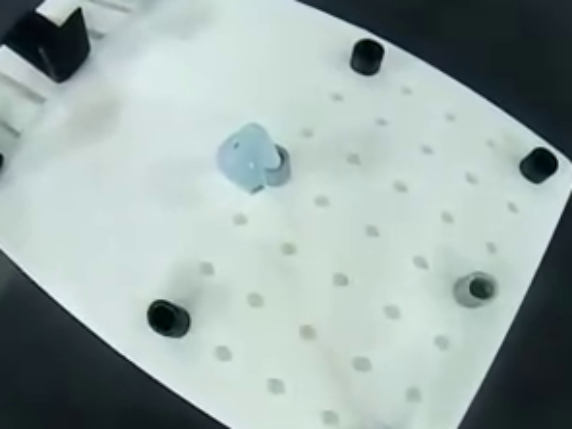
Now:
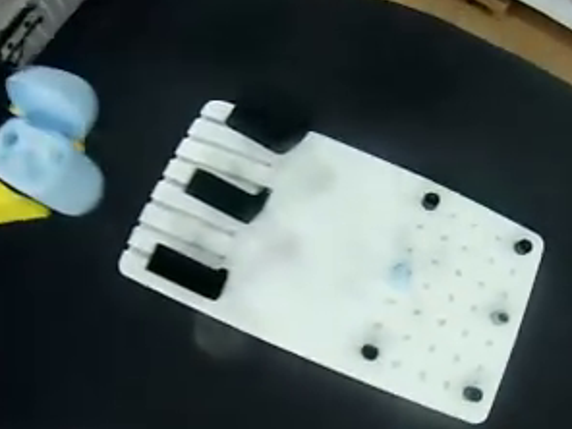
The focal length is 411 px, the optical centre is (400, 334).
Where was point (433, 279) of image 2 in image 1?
[343, 190]
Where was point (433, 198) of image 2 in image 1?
[372, 51]
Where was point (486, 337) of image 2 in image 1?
[438, 326]
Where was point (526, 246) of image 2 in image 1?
[546, 166]
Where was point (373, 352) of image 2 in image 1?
[173, 319]
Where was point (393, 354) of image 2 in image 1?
[221, 331]
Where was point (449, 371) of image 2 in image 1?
[342, 391]
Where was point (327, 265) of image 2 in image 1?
[147, 146]
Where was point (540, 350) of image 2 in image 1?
[547, 375]
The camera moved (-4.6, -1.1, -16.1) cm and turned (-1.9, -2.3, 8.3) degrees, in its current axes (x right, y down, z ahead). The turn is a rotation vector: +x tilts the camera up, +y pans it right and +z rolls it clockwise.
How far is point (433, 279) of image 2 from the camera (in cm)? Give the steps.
In image 1: (343, 190)
Lens distortion: too large to triangulate
Depth ≈ 29.4 cm
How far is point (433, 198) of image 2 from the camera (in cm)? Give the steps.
In image 1: (372, 51)
Lens distortion: too large to triangulate
Depth ≈ 28.4 cm
